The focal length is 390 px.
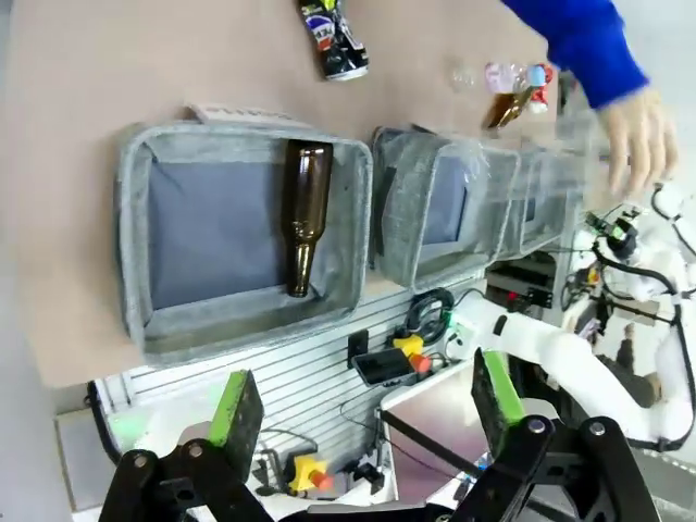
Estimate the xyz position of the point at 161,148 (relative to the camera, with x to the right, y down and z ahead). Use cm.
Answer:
(-18.4, -11.7, 34.9)

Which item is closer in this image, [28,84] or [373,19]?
[28,84]

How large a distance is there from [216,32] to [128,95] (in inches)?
4.68

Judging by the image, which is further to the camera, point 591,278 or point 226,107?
point 591,278

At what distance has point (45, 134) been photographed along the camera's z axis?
278 millimetres

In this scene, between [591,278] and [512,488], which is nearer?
[512,488]

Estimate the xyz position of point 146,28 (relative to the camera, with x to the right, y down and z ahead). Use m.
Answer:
(-0.203, -0.239, 0.309)

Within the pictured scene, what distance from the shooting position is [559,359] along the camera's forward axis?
32.05 inches

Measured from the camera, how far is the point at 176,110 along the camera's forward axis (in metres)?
0.362

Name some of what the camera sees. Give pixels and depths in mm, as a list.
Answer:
- black can (334, 40): 412 mm

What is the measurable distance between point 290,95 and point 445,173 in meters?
0.333

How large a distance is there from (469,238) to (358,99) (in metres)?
0.369

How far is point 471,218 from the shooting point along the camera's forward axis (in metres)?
0.739

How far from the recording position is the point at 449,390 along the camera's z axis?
3.539ft

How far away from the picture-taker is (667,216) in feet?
4.938

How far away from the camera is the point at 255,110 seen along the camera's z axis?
1.358 feet

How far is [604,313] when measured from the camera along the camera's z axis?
2.478 meters

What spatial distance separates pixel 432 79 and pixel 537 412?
616mm
